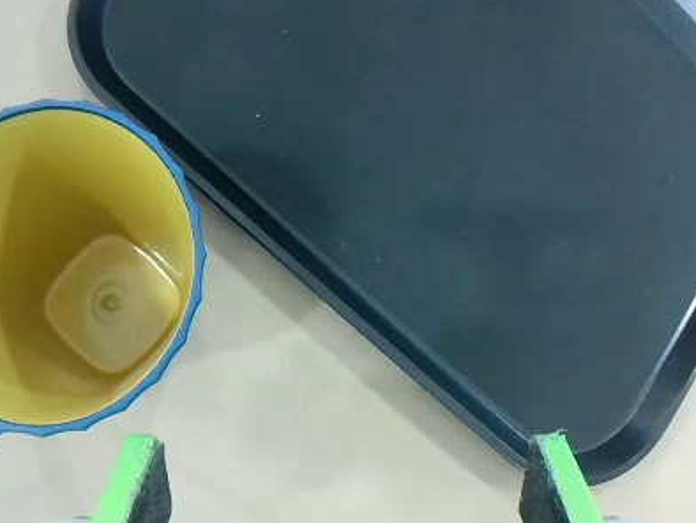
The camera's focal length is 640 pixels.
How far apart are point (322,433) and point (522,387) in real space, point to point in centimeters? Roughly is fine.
~9 cm
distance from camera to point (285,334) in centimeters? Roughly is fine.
Estimated at 26 cm.
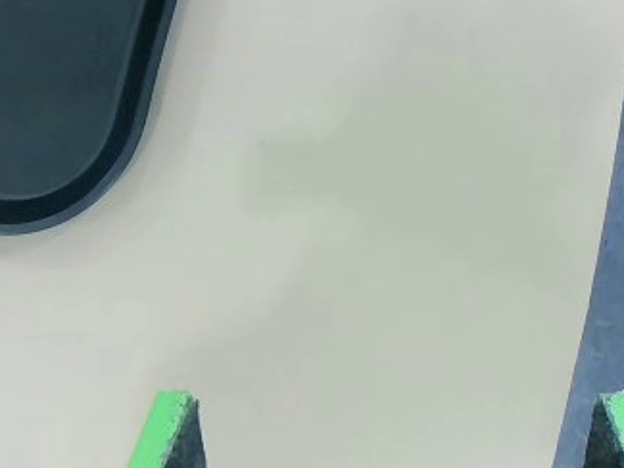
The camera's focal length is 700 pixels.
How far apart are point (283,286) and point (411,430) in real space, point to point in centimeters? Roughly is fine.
~10 cm
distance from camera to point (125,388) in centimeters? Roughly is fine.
Estimated at 31 cm.
